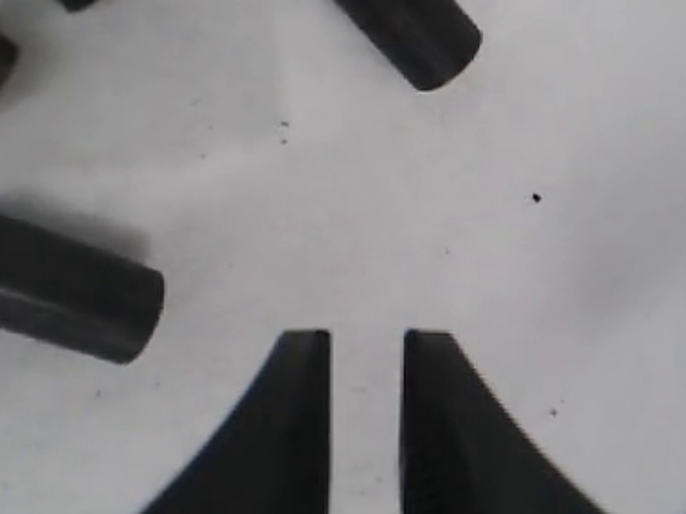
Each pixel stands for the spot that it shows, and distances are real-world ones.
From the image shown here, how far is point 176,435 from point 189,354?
0.017 meters

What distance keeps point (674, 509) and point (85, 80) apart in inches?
7.73

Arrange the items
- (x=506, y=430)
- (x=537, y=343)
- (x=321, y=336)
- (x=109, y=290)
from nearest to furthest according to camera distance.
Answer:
(x=506, y=430), (x=321, y=336), (x=109, y=290), (x=537, y=343)

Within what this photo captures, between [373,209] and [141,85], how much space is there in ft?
0.182

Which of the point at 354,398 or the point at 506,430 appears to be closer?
the point at 506,430

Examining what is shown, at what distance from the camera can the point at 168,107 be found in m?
0.165

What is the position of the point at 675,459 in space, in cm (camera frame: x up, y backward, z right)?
(-5.4, -25.4, 9.0)

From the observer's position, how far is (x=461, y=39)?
0.171 meters

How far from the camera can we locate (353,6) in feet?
0.540

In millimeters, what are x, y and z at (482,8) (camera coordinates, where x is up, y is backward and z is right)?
(52, -187, 29)

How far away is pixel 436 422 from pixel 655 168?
0.489ft

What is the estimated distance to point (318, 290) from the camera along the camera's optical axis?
0.626ft

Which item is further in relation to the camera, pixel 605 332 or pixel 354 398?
pixel 605 332

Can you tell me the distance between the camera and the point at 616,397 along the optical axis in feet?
0.780

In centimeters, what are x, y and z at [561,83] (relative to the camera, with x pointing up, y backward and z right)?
(3.9, -20.2, 4.9)

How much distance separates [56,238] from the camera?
0.156 meters

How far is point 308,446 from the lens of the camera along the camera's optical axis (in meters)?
0.092

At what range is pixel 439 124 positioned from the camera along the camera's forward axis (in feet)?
0.627

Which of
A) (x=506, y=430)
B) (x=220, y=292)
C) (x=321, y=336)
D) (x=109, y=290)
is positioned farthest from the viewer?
(x=220, y=292)

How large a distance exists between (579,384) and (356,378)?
0.063 meters

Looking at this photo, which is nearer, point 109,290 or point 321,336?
point 321,336

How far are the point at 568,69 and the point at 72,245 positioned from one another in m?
0.114

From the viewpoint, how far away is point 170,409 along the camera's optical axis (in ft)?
0.606
